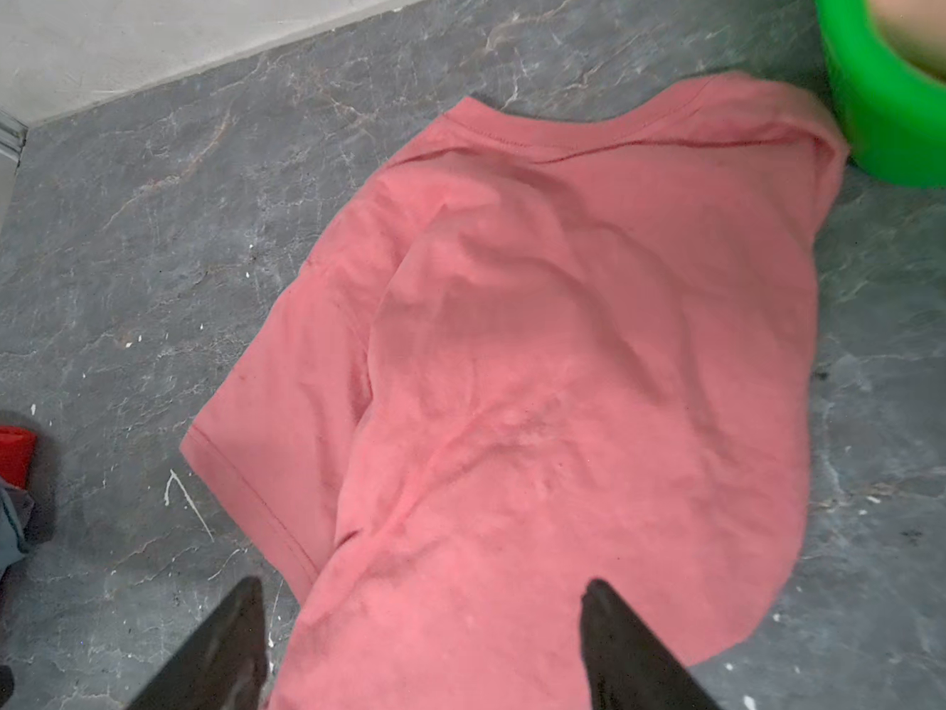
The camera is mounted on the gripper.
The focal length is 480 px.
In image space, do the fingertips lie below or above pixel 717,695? above
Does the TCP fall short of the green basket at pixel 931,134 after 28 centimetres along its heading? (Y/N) N
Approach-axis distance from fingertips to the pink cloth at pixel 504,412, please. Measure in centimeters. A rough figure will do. approx. 15 centimetres
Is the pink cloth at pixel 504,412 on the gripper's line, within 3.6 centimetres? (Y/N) N
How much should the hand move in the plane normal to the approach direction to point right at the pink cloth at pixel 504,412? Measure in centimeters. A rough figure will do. 4 centimetres to the right, then 7 centimetres down
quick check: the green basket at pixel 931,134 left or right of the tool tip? right
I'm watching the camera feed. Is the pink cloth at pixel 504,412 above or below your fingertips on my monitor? above
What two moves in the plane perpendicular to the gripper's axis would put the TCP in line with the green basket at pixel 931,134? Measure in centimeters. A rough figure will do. 18 centimetres to the right, then 7 centimetres up
